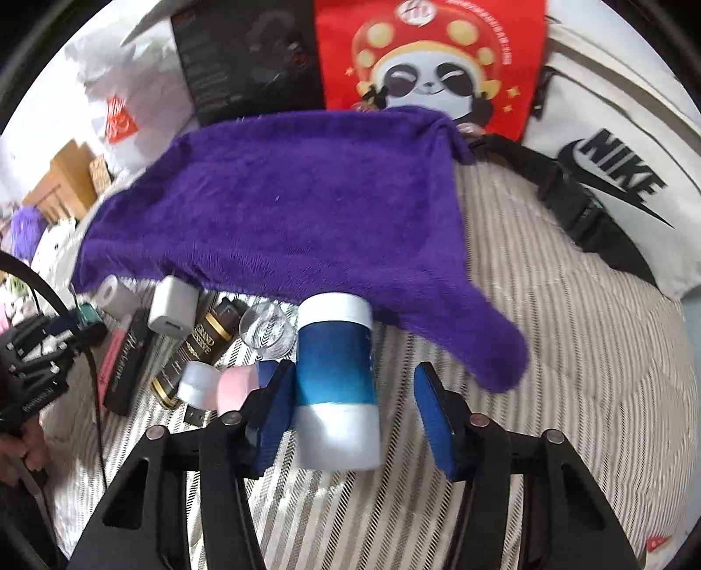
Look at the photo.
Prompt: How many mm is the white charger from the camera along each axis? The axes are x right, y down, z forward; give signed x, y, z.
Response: -107, 6, 132

